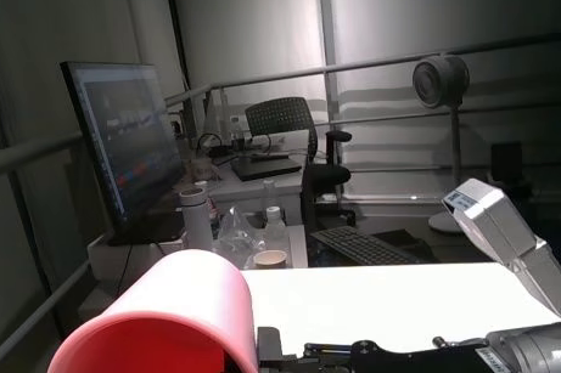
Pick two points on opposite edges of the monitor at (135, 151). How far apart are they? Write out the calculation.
Real size ≈ 36.6 cm
Edges: (106, 63), (153, 204)
Apparent size = √((153 - 106)² + (204 - 63)²) = 149 px
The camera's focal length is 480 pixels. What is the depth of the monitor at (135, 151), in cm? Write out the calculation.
Distance = focal length · real size / apparent size = 480 · 36.6 / 149 = 117.9 cm
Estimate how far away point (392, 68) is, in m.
3.257
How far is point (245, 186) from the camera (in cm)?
164.1
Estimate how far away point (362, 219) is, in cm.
355.2
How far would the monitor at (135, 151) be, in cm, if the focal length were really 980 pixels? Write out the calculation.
Distance = focal length · real size / apparent size = 980 · 36.6 / 149 = 240.7 cm
